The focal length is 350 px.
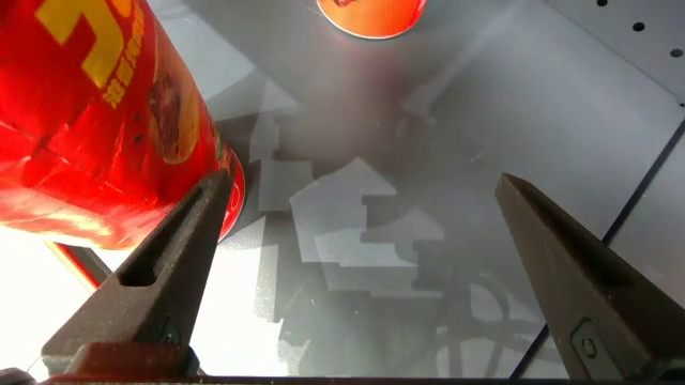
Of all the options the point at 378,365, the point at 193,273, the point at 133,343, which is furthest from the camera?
the point at 378,365

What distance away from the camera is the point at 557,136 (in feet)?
0.615

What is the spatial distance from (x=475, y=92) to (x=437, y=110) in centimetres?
2.6

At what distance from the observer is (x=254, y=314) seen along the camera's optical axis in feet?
0.539

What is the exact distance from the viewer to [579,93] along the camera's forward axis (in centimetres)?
19.5

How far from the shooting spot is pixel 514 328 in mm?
165

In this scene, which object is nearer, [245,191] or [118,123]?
[118,123]

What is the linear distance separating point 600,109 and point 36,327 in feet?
0.987

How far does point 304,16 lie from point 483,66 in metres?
0.107

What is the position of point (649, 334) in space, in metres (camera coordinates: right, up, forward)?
(0.058, -0.027, 0.065)

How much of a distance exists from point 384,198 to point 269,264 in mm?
66

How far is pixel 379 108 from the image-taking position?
0.187 meters

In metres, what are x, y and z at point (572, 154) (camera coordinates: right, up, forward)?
(0.124, 0.020, 0.186)

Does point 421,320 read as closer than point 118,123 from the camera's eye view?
No

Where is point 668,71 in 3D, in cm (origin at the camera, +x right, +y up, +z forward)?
(18.7, 6.9, 19.7)

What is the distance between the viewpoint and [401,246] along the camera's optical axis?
172mm

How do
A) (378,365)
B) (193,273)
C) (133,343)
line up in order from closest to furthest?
(133,343) → (193,273) → (378,365)

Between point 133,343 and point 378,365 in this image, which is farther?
point 378,365

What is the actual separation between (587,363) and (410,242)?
0.098 meters

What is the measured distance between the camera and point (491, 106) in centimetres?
19.0

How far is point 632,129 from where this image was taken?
7.50 inches

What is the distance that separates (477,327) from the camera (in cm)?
16.5

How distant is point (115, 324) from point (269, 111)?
0.137 metres
